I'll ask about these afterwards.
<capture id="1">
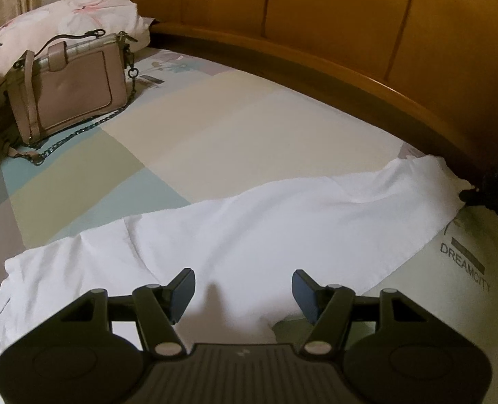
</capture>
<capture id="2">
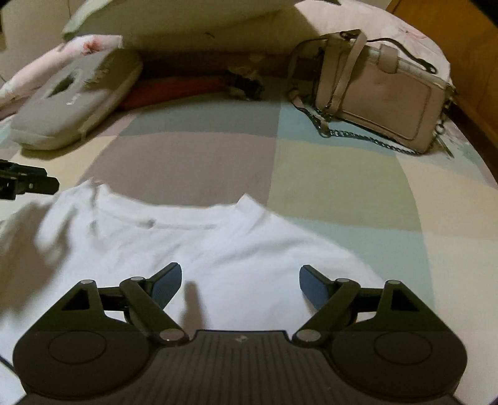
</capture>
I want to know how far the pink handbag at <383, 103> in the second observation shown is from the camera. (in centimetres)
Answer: The estimated depth of the pink handbag at <383, 103> in the second observation shown from the camera is 26.7 centimetres.
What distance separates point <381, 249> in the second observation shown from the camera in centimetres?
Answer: Along the camera's viewing axis, point <381, 249> in the second observation shown is 17.9 centimetres out.
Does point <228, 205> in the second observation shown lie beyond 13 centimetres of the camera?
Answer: Yes.
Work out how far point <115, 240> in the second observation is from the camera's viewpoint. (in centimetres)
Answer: The camera's distance to point <115, 240> in the second observation comes out to 18.8 centimetres.
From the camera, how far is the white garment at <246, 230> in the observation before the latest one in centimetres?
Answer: The camera is separated from the white garment at <246, 230> in the observation before the latest one by 23.2 centimetres.
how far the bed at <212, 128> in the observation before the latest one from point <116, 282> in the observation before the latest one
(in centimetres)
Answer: Measured point to point, the bed at <212, 128> in the observation before the latest one and point <116, 282> in the observation before the latest one are 23.2 centimetres apart.
